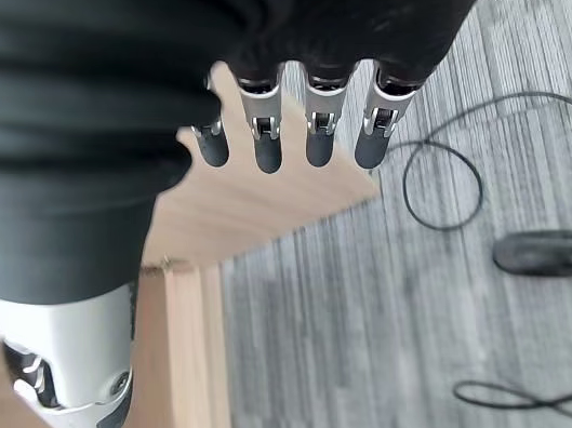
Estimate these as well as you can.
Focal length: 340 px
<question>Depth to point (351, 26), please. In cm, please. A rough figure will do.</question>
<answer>7 centimetres</answer>
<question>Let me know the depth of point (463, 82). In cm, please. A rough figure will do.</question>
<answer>63 centimetres</answer>
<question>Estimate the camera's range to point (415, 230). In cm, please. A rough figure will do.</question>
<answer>63 centimetres</answer>
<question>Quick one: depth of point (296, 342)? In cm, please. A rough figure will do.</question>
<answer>69 centimetres</answer>
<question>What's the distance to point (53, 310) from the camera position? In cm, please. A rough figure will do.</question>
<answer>6 centimetres</answer>
